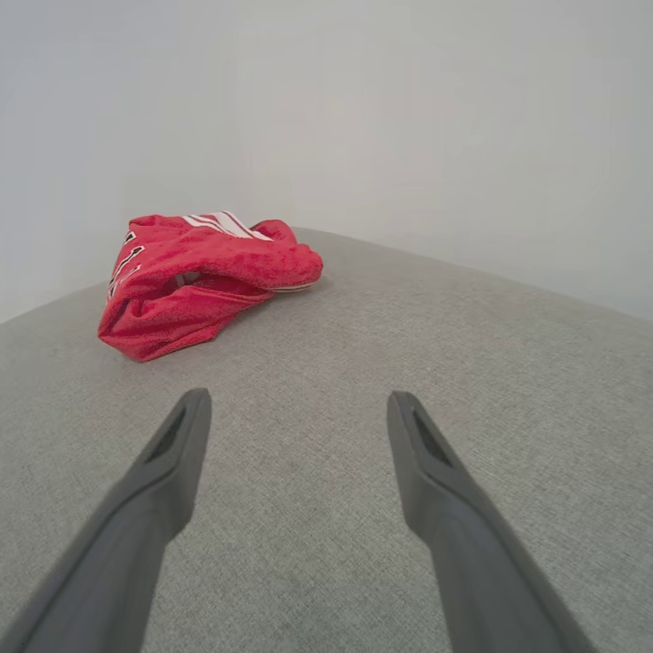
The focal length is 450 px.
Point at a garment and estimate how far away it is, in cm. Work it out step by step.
Position in the image: (204, 266)
Edge pixels: (107, 301), (295, 238)
Apparent size = sqrt((295 - 107)^2 + (301 - 238)^2) = 198 px
Real size ≈ 16.9 cm
Distance = focal length * real size / apparent size = 450 * 16.9 / 198 = 38.4 cm
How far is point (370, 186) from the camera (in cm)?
67.3
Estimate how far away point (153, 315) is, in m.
0.339
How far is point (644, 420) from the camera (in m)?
0.241
